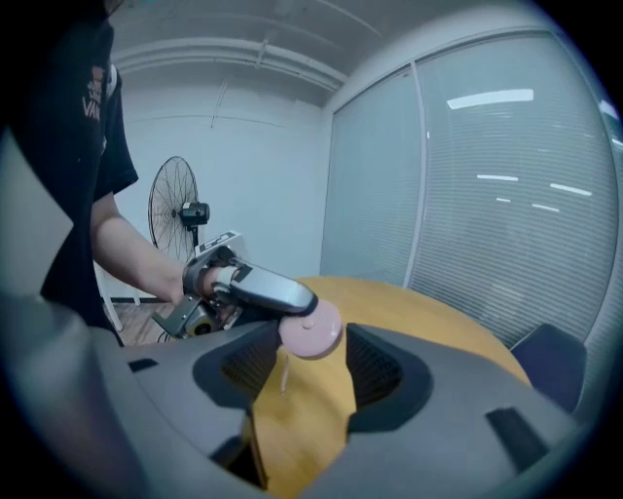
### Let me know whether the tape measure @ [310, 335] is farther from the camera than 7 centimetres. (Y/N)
Y.

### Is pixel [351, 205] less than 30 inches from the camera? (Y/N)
N.

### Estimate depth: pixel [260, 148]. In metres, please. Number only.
1.353

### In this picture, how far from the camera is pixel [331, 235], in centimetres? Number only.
158.9

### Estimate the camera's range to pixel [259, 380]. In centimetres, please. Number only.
7.5

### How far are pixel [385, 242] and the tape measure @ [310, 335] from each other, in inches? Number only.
41.0

